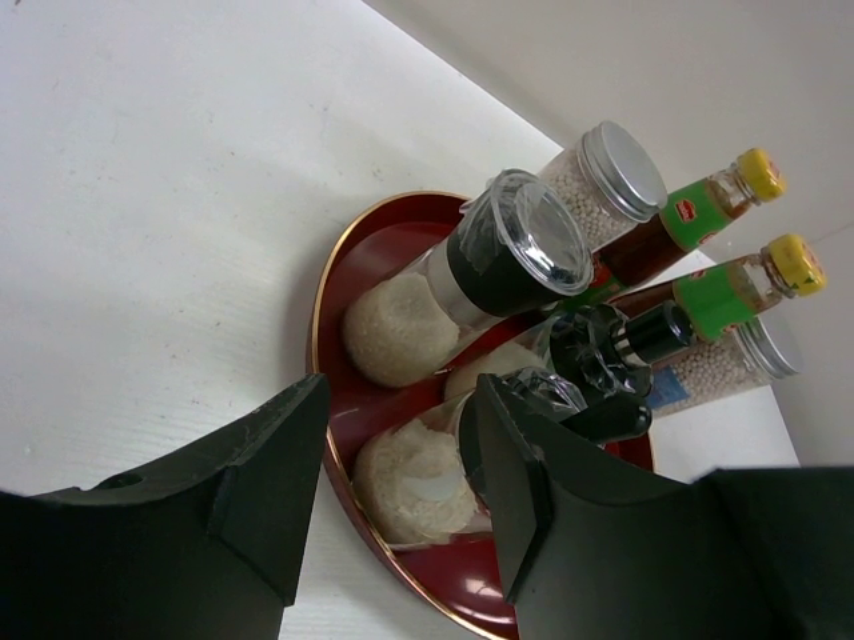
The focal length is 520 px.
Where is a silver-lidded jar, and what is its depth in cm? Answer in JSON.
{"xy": [606, 179], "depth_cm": 26.4}
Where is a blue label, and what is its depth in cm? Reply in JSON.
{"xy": [669, 390], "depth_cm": 34.6}
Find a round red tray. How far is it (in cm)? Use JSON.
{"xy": [455, 576], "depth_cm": 28.1}
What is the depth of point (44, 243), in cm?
22.7
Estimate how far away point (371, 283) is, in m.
0.33
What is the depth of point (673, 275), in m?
0.68
